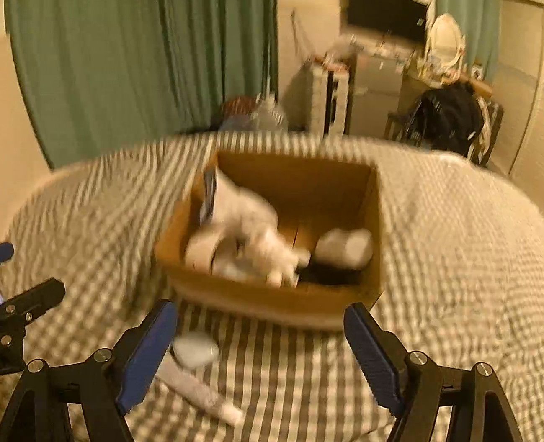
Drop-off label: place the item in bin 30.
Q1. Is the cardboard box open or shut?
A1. The cardboard box is open.

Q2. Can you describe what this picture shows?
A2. A cardboard box with some white items inside sits on a checked bed cover, with a few small things in front of it and a green curtain and furniture behind.

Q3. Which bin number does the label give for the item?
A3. The label gives bin 30.

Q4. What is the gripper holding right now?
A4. The gripper is not holding anything.

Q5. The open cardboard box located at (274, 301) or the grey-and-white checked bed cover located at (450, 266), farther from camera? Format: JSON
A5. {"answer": "grey-and-white checked bed cover"}

